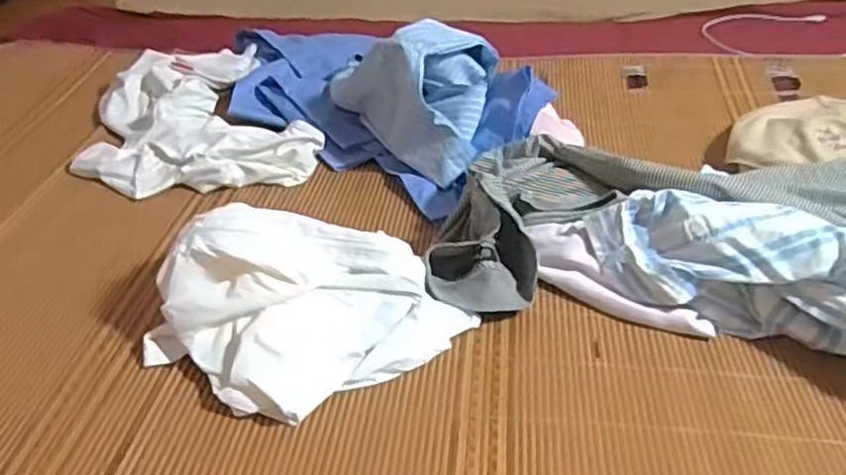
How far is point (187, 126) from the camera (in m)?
1.012
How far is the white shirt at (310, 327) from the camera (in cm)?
65.5
